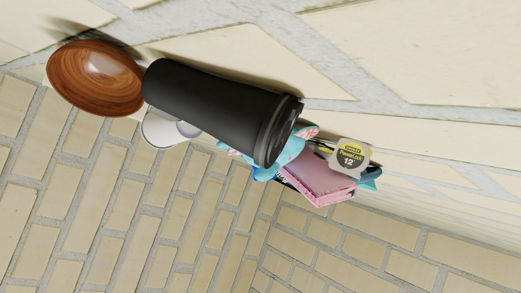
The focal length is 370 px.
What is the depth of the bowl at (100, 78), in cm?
59.9
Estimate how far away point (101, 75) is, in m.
0.688
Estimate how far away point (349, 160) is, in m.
0.645
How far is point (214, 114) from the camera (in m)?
0.472
